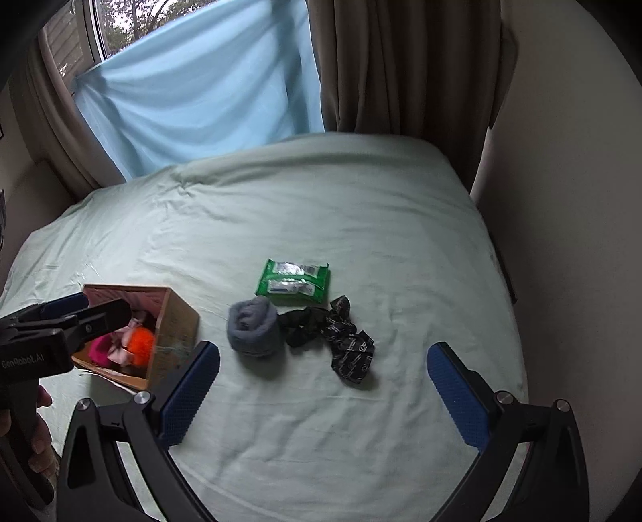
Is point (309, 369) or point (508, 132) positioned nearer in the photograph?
point (309, 369)

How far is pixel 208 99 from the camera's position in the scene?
0.694m

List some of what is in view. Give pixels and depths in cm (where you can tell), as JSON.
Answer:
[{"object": "plain beige wall", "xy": [562, 200]}, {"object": "light blue cloth", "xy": [200, 80], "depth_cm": 62.3}, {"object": "window", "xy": [116, 20]}]

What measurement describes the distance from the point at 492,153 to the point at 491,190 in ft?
0.384

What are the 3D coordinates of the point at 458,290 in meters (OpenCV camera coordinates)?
(0.219, 0.028, 0.351)

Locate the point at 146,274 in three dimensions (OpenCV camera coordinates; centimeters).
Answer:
(-40.2, 0.3, 46.5)

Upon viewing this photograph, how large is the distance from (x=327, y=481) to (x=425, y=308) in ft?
0.921

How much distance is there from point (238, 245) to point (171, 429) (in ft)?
1.410

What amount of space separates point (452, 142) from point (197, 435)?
3.106ft

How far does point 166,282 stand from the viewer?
44.2cm

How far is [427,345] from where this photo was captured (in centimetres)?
31.3

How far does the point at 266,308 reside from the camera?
32.6 centimetres

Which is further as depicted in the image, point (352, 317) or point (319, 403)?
point (352, 317)

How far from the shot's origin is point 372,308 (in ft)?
1.175

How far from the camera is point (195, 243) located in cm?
49.0

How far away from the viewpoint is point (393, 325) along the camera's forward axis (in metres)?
0.338

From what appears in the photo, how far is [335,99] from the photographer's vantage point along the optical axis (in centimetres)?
55.4

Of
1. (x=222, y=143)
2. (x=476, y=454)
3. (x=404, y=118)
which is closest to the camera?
(x=476, y=454)
